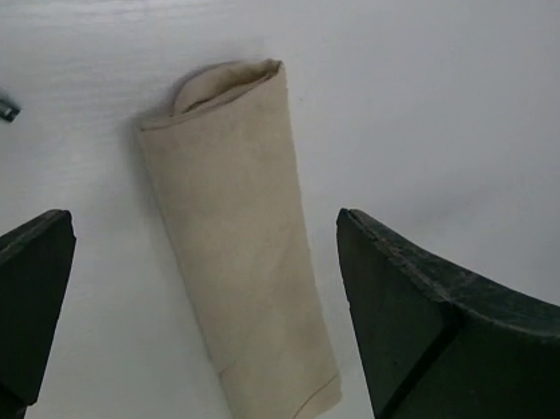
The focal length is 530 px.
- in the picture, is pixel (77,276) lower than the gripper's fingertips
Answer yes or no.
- Yes.
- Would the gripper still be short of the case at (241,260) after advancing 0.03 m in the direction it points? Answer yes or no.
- Yes.
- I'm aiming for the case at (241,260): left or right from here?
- Right.
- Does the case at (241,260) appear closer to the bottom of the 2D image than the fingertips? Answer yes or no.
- Yes.
